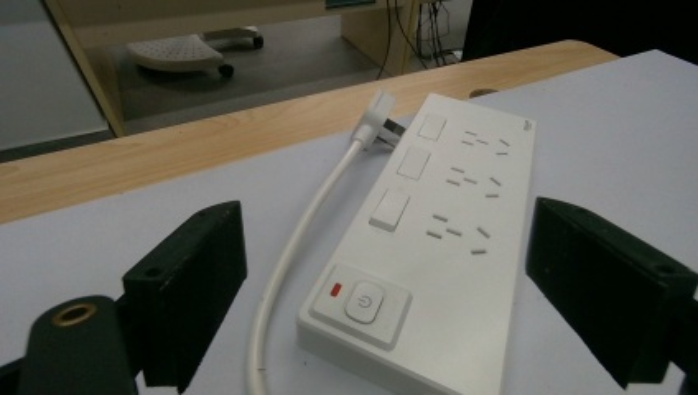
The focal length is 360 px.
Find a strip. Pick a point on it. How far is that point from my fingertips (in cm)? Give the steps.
Where the fingertips would meet: at (381, 218), depth ≈ 11.2 cm
Strip: at (445, 239), depth ≈ 18.3 cm
Ahead = object depth - fingertip depth = 18.3 - 11.2 = 7.1 cm
Right of the fingertips ≈ 4.0 cm
Down from the fingertips ≈ 1.5 cm
Straight-line distance = √(ahead² + right² + down²) = √(7.1² + 4.0² + 1.5²) = 8.3 cm
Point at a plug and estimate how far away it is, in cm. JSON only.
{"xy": [379, 116], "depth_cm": 24.9}
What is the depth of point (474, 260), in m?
0.175
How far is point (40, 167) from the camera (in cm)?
27.4
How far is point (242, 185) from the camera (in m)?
0.241
